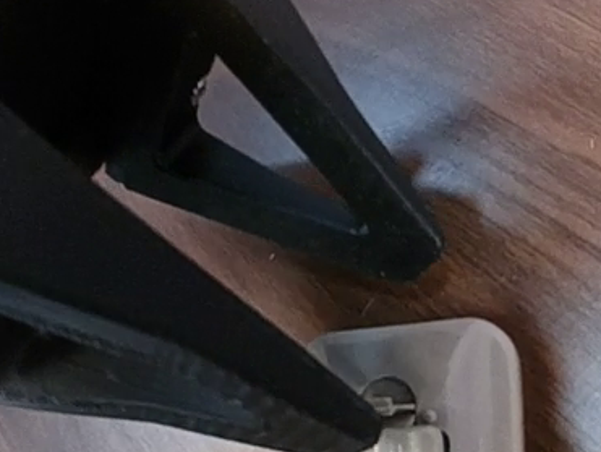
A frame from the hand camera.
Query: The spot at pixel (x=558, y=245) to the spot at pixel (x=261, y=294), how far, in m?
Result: Just about 0.078 metres.
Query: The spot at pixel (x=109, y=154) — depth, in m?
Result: Depth: 0.122 metres.
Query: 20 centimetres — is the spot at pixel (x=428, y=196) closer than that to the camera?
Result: yes
